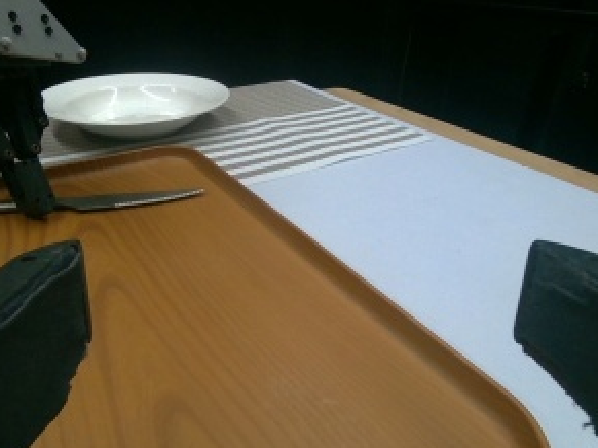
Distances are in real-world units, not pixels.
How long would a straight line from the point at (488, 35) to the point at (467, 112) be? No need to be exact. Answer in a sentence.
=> Going straight from the point at (488, 35) to the point at (467, 112) covers 165 mm.
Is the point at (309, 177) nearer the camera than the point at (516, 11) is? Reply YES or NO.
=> YES
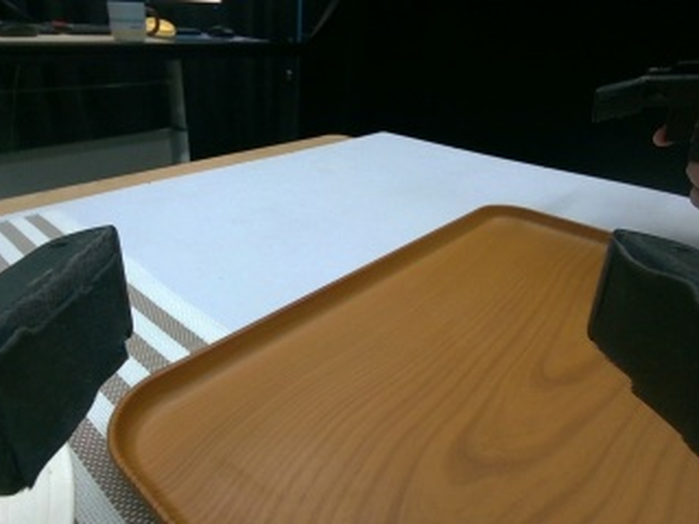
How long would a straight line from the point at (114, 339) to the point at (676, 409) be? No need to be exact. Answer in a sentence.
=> Going straight from the point at (114, 339) to the point at (676, 409) covers 87 mm.
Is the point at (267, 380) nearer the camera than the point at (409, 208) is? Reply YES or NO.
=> YES
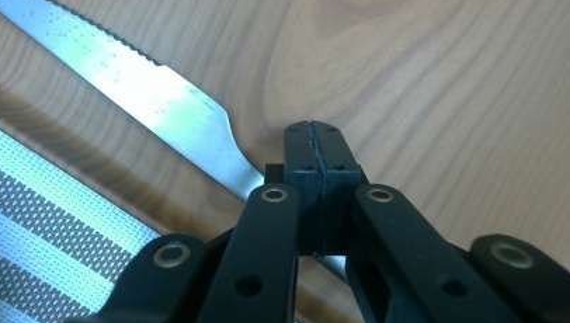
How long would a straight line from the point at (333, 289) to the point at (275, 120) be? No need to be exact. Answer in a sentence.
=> Going straight from the point at (333, 289) to the point at (275, 120) covers 65 mm.
